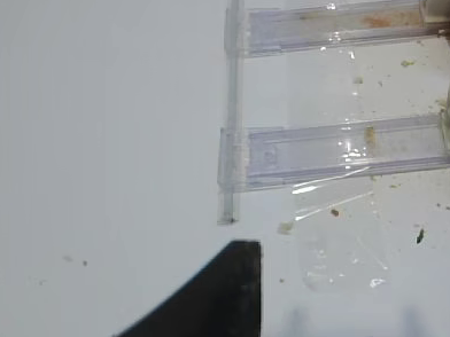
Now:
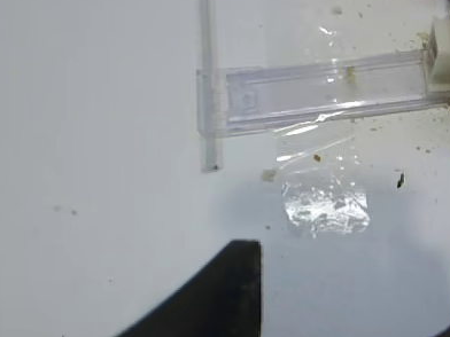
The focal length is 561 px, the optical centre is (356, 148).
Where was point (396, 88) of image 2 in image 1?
[415, 148]
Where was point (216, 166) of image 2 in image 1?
[232, 219]
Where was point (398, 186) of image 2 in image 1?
[418, 241]
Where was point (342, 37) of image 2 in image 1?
[362, 103]
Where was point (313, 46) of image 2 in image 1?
[335, 110]
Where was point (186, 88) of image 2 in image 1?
[209, 146]
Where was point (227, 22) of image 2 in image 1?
[254, 88]
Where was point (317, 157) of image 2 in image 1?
[335, 212]
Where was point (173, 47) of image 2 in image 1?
[201, 110]
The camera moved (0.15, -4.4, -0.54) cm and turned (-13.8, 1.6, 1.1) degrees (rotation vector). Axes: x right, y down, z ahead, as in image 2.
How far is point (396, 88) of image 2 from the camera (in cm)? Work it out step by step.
Same point in image 1: (415, 148)
Lens distortion: small
Corrected for the turn = (415, 148) rotated by (13.8, -1.6, -1.1) degrees = (399, 9)
Shift in y = 9 - 88 = -79 px
Pixels from centre = 9 - 148 = -139 px
Depth = (focal length * move down - pixels from centre * move ahead) / shift = (561 * (-4.4) - (-139) * (-0.54)) / (-79) = (-2468.4 - 75.06) / (-79) = -2543.46 / (-79) = 32.2 cm
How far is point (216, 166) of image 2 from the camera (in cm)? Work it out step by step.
Same point in image 1: (232, 219)
Lens distortion: small
Corrected for the turn = (232, 219) rotated by (13.8, -1.6, -1.1) degrees = (216, 86)
Shift in y = 86 - 166 = -80 px
Pixels from centre = 86 - 148 = -62 px
Depth = (focal length * move down - pixels from centre * move ahead) / shift = (561 * (-4.4) - (-62) * (-0.54)) / (-80) = (-2468.4 - 33.48) / (-80) = -2501.88 / (-80) = 31.3 cm
